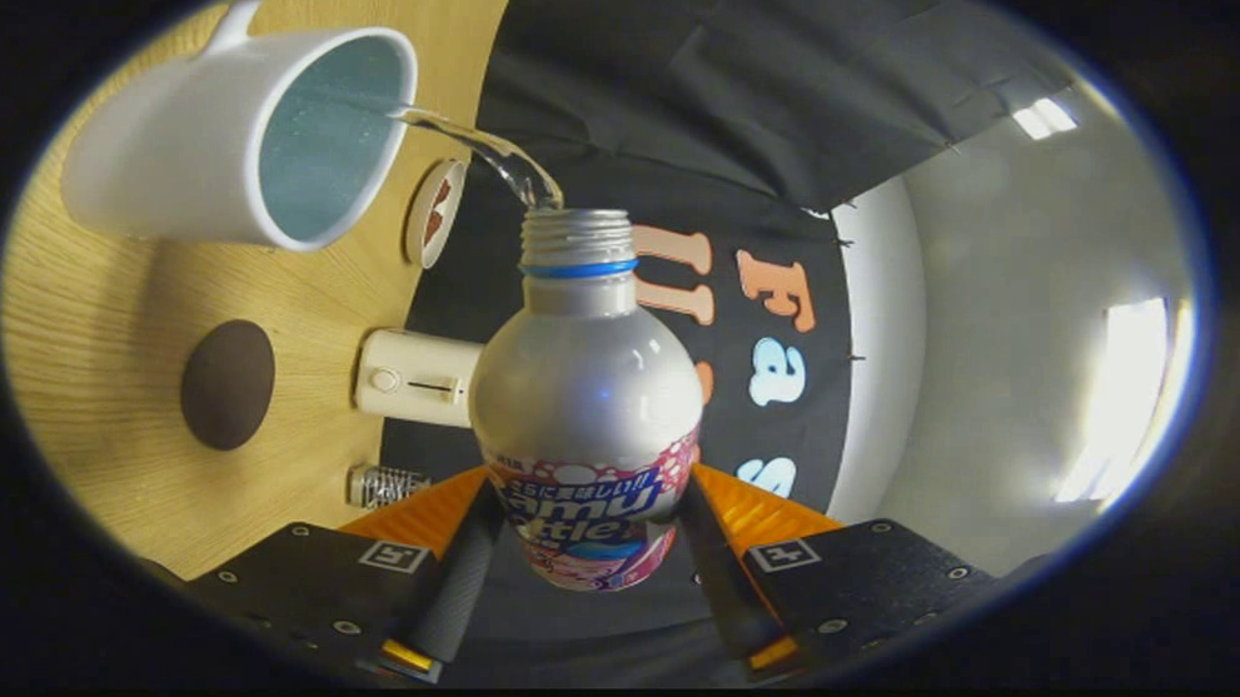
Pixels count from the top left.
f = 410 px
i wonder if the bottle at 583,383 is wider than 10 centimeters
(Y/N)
N.
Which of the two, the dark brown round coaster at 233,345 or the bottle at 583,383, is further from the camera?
dark brown round coaster
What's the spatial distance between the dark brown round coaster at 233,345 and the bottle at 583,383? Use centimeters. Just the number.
22.5
